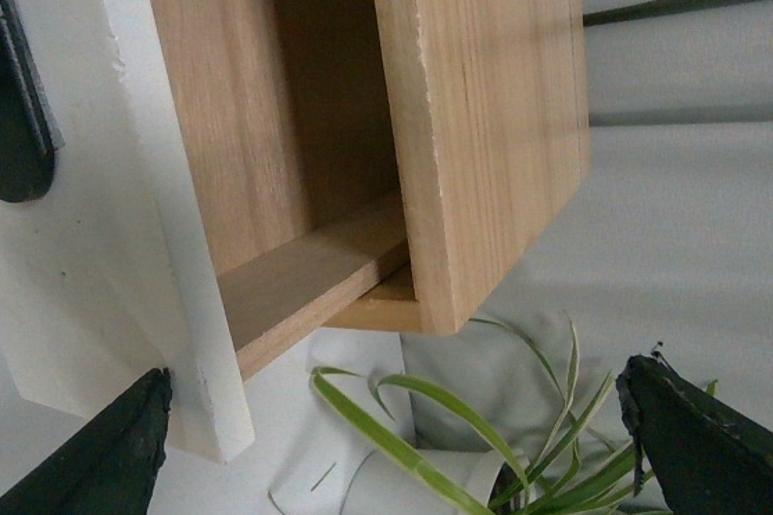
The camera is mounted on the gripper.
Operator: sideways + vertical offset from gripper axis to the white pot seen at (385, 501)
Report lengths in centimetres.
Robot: right by 4 centimetres, then down by 35 centimetres
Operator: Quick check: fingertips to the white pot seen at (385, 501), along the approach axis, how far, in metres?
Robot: 0.22 metres
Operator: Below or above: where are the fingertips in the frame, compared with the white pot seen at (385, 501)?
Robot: above
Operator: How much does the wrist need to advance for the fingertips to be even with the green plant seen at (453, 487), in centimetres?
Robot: 18 centimetres
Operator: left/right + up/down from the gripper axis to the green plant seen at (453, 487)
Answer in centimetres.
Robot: right by 8 centimetres, then down by 27 centimetres
